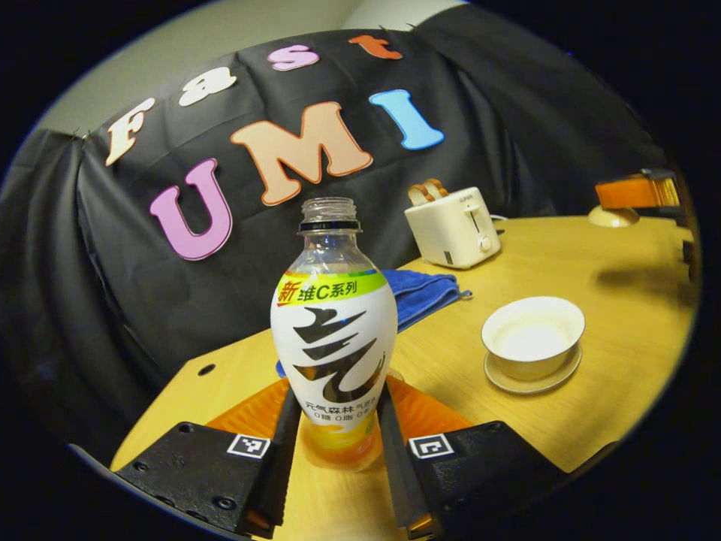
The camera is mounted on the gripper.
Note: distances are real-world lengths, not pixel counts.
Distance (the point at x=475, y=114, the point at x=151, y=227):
51.4 inches.
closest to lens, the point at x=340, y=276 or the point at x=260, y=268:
The point at x=340, y=276.
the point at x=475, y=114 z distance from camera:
28.8 inches.
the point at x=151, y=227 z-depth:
20.4 inches.
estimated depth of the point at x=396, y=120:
26.5 inches.
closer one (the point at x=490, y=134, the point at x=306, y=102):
The point at x=306, y=102.
